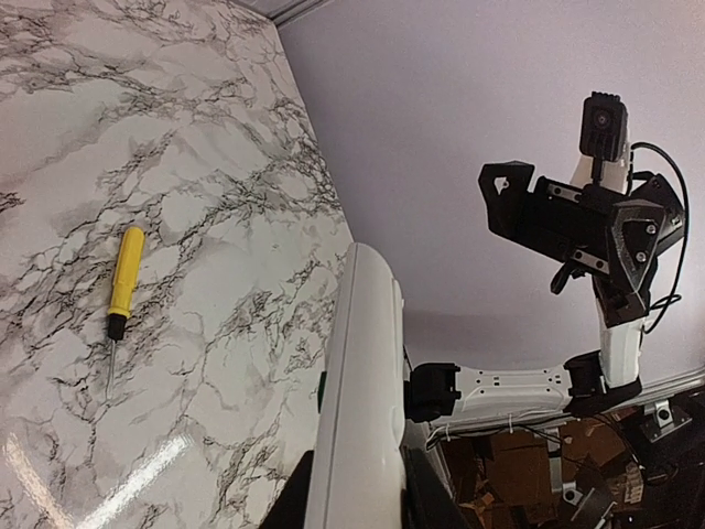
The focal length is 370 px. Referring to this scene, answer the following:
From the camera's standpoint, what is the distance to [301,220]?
56.4 centimetres

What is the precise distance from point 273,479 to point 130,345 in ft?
0.722

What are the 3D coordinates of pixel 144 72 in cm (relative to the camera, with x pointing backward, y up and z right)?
(-32.6, 22.3, -23.9)

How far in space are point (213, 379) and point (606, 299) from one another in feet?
1.352

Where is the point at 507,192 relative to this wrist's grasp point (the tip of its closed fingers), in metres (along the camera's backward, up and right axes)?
(-0.185, 0.117, 0.117)

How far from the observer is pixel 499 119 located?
607mm

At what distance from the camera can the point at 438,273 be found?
73.0 centimetres

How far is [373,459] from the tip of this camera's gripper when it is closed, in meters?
0.031

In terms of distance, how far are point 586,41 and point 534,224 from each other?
1.696ft

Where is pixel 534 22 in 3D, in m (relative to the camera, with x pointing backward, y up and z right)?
(-0.526, 0.458, 0.323)

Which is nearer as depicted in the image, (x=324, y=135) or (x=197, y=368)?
(x=197, y=368)

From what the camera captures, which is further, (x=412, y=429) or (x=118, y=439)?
(x=412, y=429)

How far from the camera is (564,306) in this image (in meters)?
0.663

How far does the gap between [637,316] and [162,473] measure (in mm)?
480

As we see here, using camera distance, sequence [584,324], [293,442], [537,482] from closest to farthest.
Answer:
[293,442] → [584,324] → [537,482]

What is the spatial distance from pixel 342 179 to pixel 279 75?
24.3 cm

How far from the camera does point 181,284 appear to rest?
33.2 centimetres

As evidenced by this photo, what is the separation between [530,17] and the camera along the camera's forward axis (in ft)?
1.721

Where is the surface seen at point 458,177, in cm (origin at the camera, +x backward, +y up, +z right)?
(-66.4, 17.6, 18.6)

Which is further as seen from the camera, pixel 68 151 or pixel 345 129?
pixel 345 129

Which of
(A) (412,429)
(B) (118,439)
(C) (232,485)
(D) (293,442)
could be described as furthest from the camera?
(A) (412,429)

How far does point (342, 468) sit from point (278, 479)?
0.376 meters

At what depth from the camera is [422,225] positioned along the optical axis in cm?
71.3

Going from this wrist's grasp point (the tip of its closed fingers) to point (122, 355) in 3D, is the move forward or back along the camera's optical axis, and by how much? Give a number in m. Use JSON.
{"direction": "forward", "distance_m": 0.163}

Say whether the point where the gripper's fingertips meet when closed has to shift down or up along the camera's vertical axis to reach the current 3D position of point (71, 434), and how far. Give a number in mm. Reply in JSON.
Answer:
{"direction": "down", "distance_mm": 64}

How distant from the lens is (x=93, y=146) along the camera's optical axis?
0.859 ft

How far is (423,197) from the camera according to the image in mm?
697
